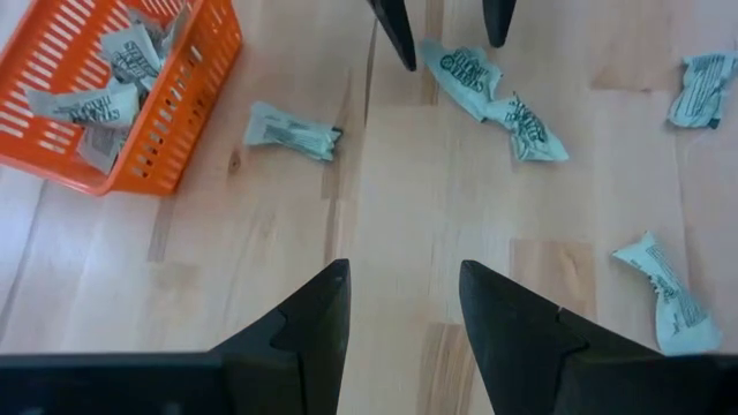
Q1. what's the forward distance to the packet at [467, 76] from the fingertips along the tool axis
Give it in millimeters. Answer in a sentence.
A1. For the fingertips to be even with the packet at [467, 76], the arm must advance 139 millimeters.

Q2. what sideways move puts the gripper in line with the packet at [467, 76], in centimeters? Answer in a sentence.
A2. Lining my fingers up with the packet at [467, 76] takes a sideways move of 4.6 centimeters to the right.

